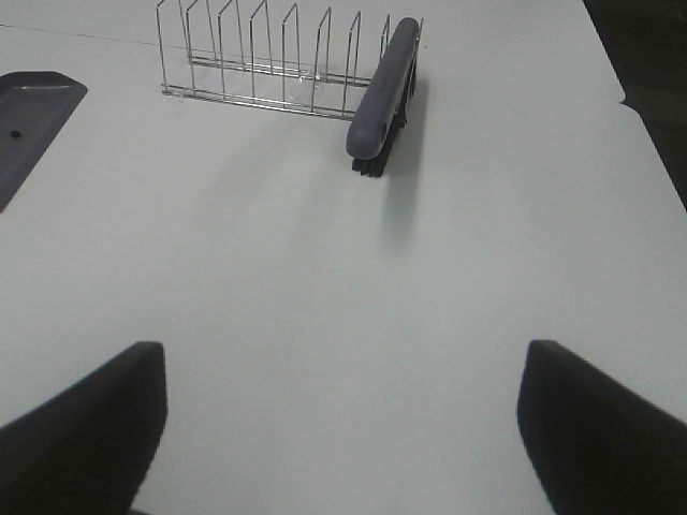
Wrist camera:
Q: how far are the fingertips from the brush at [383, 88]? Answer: 40.9 cm
